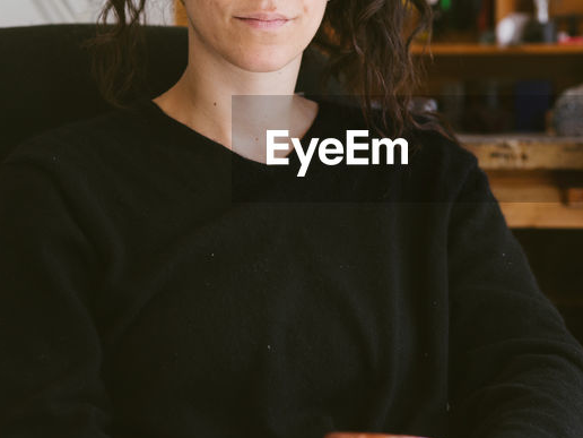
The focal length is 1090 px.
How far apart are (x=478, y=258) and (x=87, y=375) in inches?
13.1

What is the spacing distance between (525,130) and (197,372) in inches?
43.8

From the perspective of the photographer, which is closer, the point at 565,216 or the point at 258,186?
the point at 258,186

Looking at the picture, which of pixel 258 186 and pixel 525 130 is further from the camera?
pixel 525 130

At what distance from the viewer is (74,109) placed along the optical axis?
1000 mm

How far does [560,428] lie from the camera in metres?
0.80

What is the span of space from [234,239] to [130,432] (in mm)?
162

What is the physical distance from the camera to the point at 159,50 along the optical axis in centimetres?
104

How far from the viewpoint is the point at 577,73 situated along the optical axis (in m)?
1.87

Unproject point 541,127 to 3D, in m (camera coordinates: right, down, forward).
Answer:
(0.43, -0.15, 1.81)

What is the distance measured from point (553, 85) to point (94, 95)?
3.52 feet

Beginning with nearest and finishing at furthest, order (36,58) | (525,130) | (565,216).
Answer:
1. (36,58)
2. (565,216)
3. (525,130)

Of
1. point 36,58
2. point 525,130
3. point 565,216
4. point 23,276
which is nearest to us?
point 23,276

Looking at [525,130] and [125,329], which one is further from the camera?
[525,130]

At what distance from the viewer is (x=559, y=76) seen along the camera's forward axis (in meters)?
1.87

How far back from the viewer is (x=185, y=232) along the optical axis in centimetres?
87

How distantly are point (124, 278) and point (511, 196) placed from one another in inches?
24.7

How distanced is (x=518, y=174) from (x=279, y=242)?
534 mm

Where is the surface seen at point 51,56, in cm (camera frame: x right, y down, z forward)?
(-21, -15, 101)

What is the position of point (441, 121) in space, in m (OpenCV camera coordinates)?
(0.15, -0.09, 1.04)

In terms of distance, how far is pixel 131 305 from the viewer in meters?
0.84

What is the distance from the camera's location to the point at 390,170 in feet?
3.11

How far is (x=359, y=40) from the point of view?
105cm
